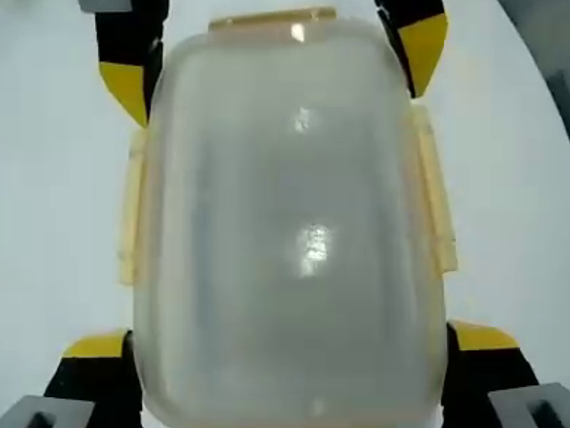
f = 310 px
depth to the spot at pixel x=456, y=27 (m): 0.20
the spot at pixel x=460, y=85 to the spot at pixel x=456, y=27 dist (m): 0.07
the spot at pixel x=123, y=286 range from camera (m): 0.17
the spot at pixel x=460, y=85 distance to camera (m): 0.19
